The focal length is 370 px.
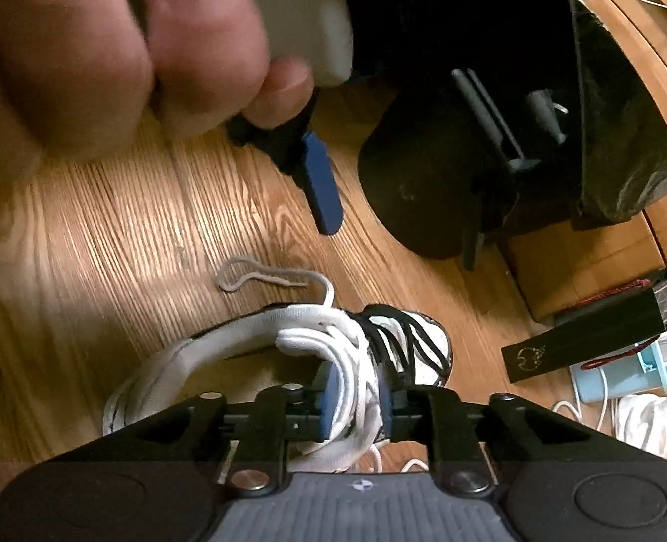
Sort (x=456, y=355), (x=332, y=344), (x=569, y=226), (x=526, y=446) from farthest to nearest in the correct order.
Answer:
(x=569, y=226) > (x=456, y=355) > (x=332, y=344) > (x=526, y=446)

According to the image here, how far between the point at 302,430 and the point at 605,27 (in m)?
0.28

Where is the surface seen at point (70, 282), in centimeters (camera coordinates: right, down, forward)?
(-18.0, 0.6, 20.6)

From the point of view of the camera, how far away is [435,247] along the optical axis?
0.40 metres

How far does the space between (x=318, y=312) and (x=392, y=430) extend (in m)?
0.10

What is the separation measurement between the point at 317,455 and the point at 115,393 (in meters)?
0.13

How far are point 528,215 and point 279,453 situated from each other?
1.041ft

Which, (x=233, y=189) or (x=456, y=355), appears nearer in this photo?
(x=233, y=189)

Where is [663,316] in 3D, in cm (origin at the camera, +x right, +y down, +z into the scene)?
(37.6, 4.8, 29.2)

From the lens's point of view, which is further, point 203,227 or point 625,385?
point 625,385

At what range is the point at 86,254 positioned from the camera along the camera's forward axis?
0.22 meters

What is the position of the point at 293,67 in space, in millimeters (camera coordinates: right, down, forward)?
(-8, -40, 64)

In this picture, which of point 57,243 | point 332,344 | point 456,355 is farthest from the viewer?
point 456,355

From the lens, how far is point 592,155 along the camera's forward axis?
0.682ft

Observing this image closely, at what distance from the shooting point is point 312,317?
7.12 inches

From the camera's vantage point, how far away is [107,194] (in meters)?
0.24

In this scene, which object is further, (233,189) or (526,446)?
(233,189)

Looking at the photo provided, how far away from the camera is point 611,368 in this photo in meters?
0.47

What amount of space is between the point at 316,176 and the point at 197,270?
0.479 ft

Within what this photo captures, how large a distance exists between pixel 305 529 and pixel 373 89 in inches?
22.67

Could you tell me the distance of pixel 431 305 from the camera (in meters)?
0.40

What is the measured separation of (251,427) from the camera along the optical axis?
0.239ft

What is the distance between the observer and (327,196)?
0.17m
